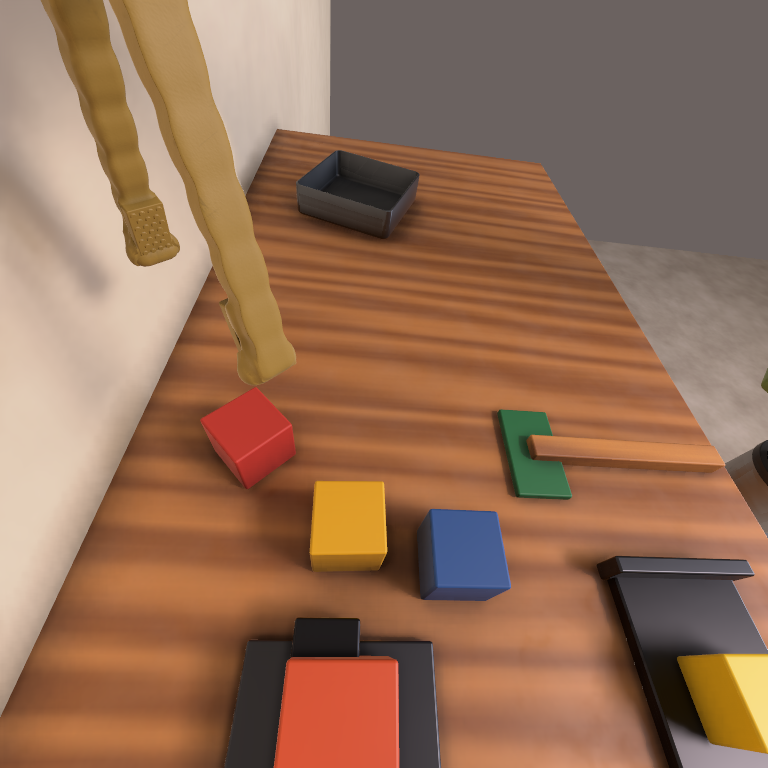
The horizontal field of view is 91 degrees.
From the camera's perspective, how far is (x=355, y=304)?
1.521 feet

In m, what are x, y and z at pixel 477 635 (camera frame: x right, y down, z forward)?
(0.066, 0.177, 0.264)

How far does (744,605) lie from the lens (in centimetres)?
28.6

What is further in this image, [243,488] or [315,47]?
[315,47]

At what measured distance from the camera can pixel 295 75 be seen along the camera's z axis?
91.7 cm

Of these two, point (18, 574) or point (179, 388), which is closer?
point (18, 574)

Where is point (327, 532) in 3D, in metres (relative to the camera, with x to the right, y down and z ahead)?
(-0.037, 0.097, 0.246)

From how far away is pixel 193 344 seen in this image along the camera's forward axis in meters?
0.395

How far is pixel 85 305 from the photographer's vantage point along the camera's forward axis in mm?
257

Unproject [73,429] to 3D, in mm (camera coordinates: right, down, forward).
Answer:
(-210, 31, 254)

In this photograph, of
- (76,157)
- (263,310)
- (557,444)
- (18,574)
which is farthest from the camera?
(557,444)

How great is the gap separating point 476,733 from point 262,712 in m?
0.131

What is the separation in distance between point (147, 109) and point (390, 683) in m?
0.450

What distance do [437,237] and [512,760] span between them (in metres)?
0.576

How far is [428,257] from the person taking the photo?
0.545 metres

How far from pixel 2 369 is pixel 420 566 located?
0.282 m

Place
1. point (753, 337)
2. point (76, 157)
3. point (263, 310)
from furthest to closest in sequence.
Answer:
point (753, 337)
point (76, 157)
point (263, 310)

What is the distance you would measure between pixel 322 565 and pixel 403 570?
0.064 m

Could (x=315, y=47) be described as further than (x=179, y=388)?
Yes

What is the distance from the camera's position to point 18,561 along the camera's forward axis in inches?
8.56

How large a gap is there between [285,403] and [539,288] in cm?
38.8

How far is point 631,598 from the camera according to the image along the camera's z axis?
0.917ft

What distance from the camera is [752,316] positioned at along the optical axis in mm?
2126
